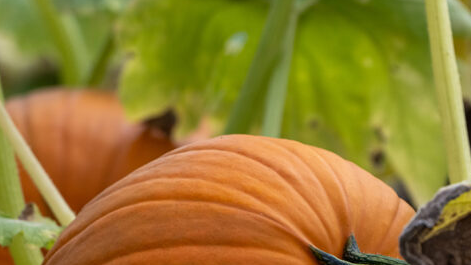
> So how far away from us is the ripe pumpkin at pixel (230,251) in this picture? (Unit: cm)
about 90 centimetres
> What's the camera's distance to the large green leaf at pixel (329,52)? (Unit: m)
about 1.34 metres
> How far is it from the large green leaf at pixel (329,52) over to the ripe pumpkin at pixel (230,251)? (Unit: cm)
about 47 centimetres
